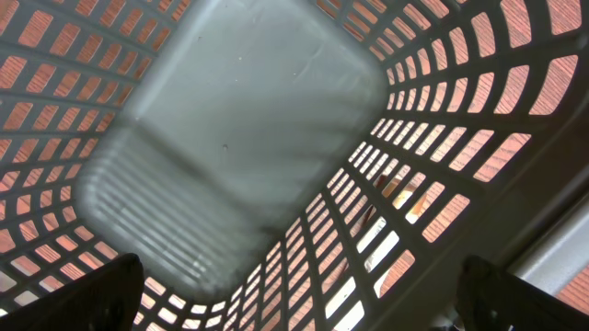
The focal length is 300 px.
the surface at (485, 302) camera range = 0.075 m
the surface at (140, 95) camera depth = 0.335 m
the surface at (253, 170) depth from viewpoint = 0.352 m
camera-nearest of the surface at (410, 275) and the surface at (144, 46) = the surface at (410, 275)
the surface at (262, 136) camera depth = 0.346 m
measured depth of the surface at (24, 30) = 0.203 m
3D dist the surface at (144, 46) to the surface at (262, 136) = 0.151 m
